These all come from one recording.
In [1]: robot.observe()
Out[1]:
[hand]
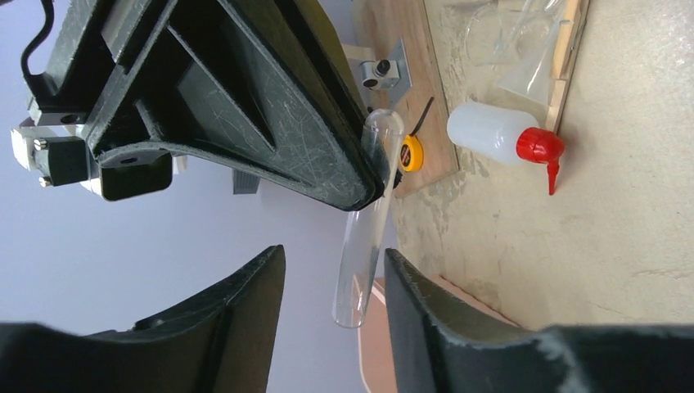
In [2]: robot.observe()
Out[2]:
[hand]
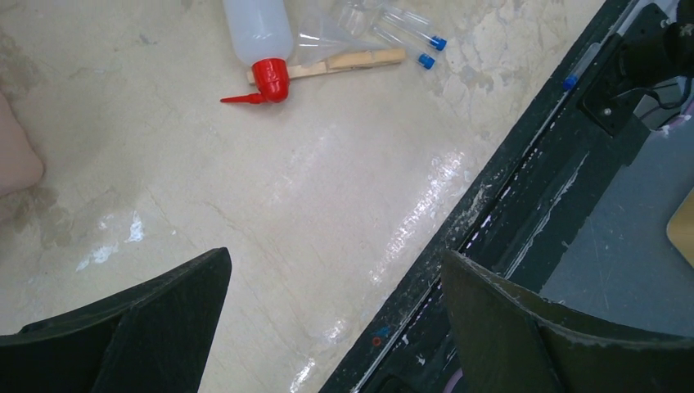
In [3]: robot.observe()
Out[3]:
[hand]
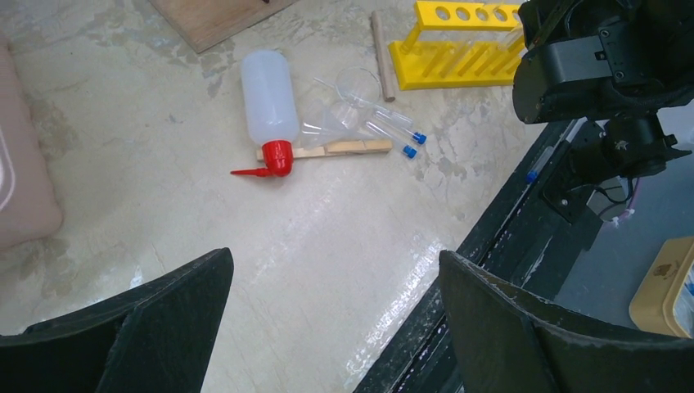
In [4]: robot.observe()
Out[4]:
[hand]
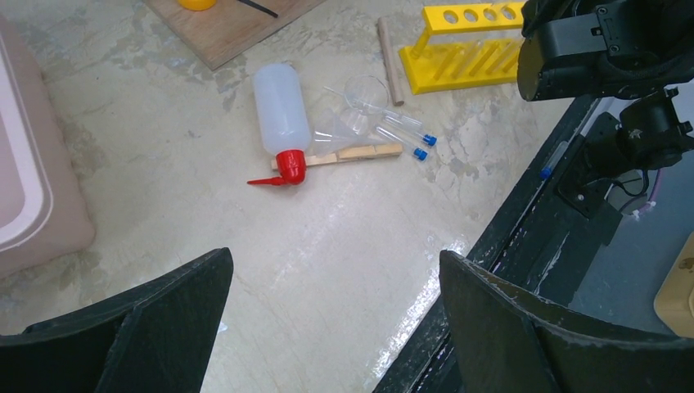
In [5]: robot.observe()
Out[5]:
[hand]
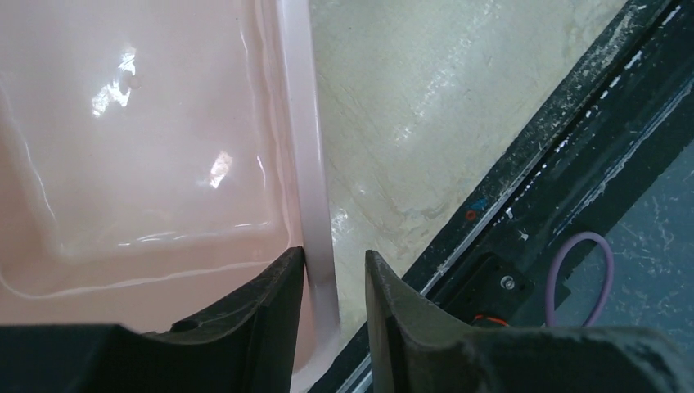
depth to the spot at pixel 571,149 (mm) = 320
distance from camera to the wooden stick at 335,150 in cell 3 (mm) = 450
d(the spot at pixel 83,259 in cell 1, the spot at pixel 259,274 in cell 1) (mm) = 656
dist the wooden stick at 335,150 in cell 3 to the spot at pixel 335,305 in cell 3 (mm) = 190
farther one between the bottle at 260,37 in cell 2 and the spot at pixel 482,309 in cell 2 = bottle at 260,37 in cell 2
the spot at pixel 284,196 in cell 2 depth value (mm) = 376
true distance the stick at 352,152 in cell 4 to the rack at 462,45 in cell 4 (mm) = 261
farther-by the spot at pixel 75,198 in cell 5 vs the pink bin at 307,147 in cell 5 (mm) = 127
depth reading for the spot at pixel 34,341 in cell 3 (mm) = 57
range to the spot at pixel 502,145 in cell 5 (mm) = 308
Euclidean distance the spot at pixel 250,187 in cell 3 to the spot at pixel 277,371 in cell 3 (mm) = 208
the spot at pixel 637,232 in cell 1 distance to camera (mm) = 301
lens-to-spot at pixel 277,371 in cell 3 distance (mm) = 375
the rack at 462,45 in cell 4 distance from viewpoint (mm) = 547
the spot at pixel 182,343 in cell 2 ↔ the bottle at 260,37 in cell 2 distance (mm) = 298
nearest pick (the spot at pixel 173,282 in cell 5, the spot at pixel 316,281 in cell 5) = spot at pixel 316,281 in cell 5
